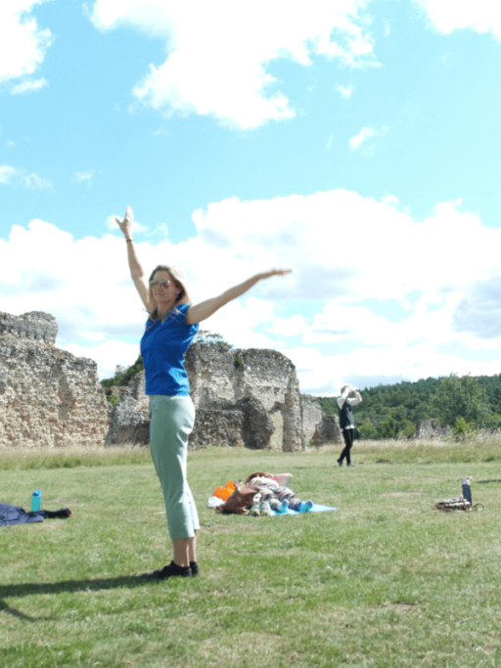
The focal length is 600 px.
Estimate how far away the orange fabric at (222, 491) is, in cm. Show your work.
Opposite edges: (230, 480), (219, 498)
Physical span ≈ 23.5 cm
Span in pixels = √((230 − 219)² + (498 − 480)²) = 21 px
Depth = focal length × physical span ÷ span in pixels = 600 × 23.5 ÷ 21 = 671.4 cm
